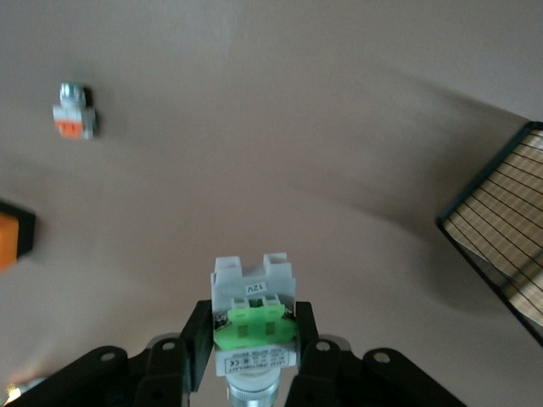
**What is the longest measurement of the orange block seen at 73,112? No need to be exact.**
I make the orange block seen at 73,112 about 7 cm.

